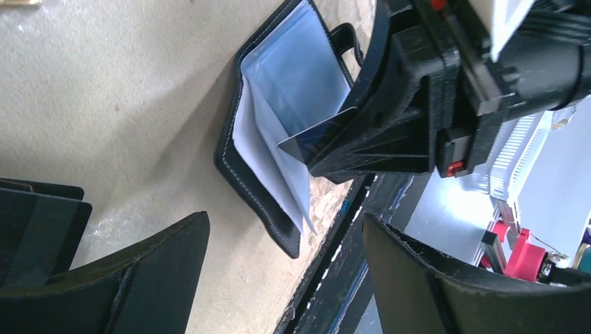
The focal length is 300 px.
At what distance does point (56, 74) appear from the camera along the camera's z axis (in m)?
0.127

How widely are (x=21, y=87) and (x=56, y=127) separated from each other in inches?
0.75

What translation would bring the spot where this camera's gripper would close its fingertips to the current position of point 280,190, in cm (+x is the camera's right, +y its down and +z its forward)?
(-0.3, -1.3, 2.2)

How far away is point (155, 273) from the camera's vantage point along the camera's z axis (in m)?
0.090

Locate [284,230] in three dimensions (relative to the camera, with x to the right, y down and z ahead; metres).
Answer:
(-0.009, 0.036, 0.176)

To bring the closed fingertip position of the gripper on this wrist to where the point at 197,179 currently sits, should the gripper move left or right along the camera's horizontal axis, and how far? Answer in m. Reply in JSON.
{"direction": "left", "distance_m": 0.055}

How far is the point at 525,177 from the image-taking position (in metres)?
0.640

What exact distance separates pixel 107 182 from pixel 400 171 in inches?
6.57

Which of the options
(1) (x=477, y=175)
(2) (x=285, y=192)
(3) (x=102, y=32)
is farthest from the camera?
(1) (x=477, y=175)

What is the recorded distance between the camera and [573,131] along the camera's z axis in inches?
82.25

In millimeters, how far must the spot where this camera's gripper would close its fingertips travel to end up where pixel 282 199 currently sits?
22

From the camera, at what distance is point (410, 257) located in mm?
88

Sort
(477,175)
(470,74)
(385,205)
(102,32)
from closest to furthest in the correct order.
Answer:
1. (470,74)
2. (102,32)
3. (385,205)
4. (477,175)

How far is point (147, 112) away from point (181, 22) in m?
0.051

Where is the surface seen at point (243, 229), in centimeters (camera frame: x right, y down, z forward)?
(-4.1, 4.3, 21.7)

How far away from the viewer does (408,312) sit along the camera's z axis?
86 millimetres

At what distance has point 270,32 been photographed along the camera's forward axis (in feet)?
0.611

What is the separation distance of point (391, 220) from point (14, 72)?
13.41 inches

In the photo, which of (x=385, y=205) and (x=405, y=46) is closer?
(x=405, y=46)

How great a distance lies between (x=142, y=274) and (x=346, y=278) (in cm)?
27.4

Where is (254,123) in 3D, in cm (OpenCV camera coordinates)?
(-2.5, -2.5, 16.3)

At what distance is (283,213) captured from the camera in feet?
0.571

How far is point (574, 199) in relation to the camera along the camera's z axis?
207.7 cm

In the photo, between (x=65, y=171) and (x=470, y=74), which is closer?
(x=470, y=74)

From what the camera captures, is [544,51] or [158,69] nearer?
[544,51]

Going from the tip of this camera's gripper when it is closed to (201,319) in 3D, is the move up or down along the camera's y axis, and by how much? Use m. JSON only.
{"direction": "down", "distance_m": 0.082}

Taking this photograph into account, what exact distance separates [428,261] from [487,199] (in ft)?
2.183
